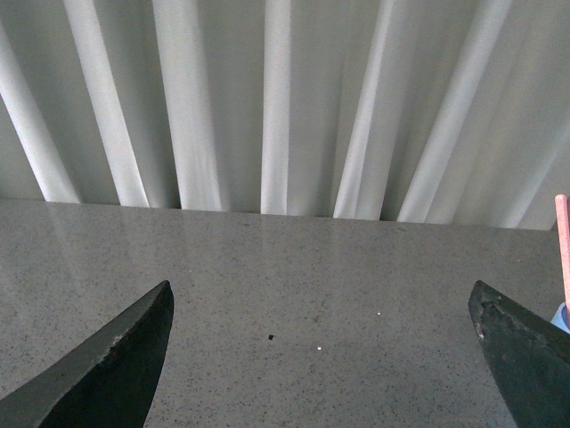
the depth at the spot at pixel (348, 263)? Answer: approximately 552 mm
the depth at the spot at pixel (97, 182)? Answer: approximately 696 mm
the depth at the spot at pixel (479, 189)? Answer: approximately 637 mm
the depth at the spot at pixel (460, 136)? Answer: approximately 558 mm
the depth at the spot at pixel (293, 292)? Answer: approximately 495 mm
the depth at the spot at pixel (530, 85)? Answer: approximately 523 mm
